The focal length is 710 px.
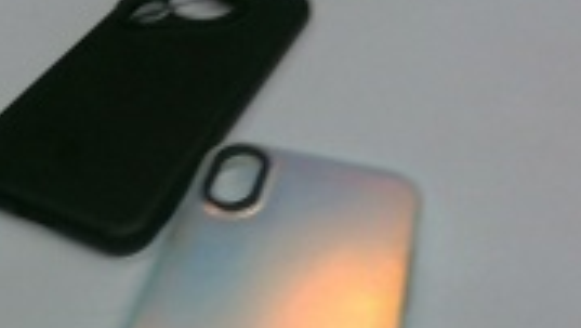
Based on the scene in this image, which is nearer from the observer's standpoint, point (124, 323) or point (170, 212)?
point (124, 323)

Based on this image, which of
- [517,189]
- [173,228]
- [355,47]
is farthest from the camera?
[355,47]

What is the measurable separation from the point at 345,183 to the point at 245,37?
0.083 meters

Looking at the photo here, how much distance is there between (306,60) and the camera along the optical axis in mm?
303

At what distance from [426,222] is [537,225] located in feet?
0.122

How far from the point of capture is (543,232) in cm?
24.3

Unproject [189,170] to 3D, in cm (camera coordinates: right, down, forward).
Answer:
(-3.5, 0.2, 24.1)

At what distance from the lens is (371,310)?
212mm

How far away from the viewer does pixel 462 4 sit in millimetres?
344

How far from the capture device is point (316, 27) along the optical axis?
321mm

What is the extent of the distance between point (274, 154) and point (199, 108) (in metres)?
0.033

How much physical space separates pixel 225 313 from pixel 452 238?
80 millimetres

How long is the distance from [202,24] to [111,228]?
4.58 inches

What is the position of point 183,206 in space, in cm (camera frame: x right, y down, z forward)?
(-3.7, 1.4, 23.6)

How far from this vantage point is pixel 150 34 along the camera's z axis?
0.290 m

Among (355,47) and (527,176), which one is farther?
(355,47)

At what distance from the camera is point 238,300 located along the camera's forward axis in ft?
0.693

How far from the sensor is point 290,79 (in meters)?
0.292

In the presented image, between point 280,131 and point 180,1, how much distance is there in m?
0.088

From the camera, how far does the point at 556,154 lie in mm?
273

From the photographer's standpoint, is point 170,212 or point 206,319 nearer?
point 206,319

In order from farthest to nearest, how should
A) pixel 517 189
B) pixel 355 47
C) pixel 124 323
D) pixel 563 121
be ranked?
pixel 355 47 > pixel 563 121 > pixel 517 189 > pixel 124 323

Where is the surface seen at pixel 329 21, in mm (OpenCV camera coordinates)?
(17, -64, 325)
